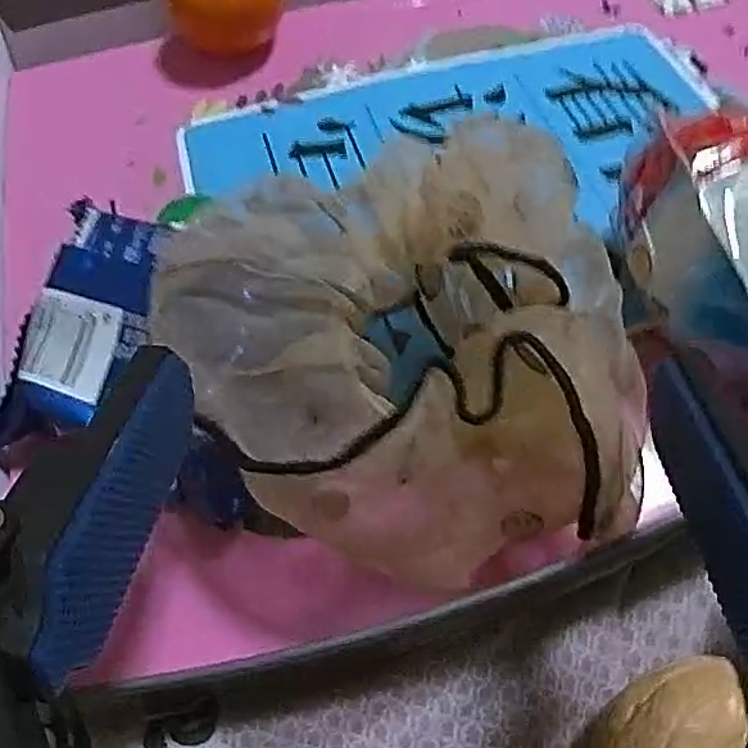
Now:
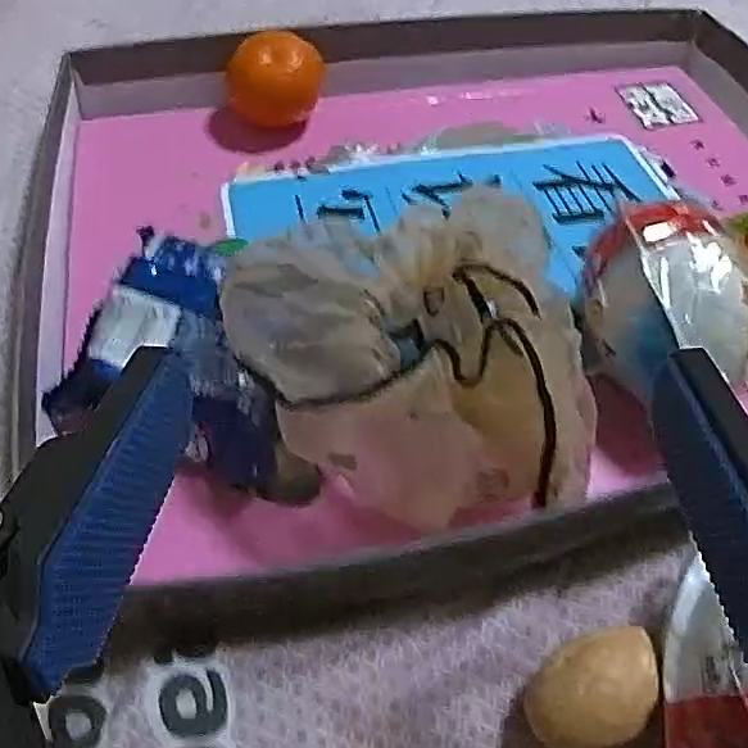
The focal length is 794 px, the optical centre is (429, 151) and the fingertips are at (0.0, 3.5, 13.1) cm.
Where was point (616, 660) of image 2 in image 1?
[698, 705]
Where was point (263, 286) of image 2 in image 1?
[206, 287]
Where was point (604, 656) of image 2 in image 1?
[684, 701]
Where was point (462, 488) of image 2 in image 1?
[489, 504]
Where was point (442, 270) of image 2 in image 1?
[436, 237]
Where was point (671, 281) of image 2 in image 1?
[738, 222]
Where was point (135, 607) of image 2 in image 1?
[112, 694]
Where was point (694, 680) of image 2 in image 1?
out of view
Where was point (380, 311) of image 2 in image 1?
[358, 305]
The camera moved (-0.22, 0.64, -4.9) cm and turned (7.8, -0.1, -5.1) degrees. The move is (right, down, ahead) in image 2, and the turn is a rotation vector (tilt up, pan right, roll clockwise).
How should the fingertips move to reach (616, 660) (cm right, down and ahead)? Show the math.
In image 1: (698, 705)
Lens distortion: too large to triangulate
Estimated depth ~ 14.5 cm
Right of the camera ~ 4.1 cm
Down from the camera ~ 11.2 cm
From the fingertips = (right, down, depth) - fingertips = (4.1, 11.2, 14.5) - (0.0, 3.5, 13.1) = (4.1, 7.7, 1.4) cm
Between the fingers? no
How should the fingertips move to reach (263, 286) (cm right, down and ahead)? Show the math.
In image 1: (206, 287)
Lens distortion: small
With the camera's turn undone = (206, 287) rotated by (-7.8, 0.1, 5.1) degrees = (184, 380)
Disparity in y = 380 - 286 = 94 px
Pixels from centre = 380 - 151 = 229 px
Depth = (focal length * move down - pixels from centre * move ahead) / disparity = (794 * 0.64 - 229 * (-4.9)) / 94 = (508.16 - (-1122.1)) / 94 = 1630.26 / 94 = 17.3 cm
Right of the camera = (x - centre x) * depth / focal length = (263 - 429) * 17.3 / 794 = -3.6 cm
Down from the camera = (y - centre y) * depth / focal length = (286 - 151) * 17.3 / 794 = 2.9 cm
From the fingertips = (right, down, depth) - fingertips = (-3.6, 2.9, 17.3) - (0.0, 3.5, 13.1) = (-3.6, -0.6, 4.2) cm
Between the fingers? no
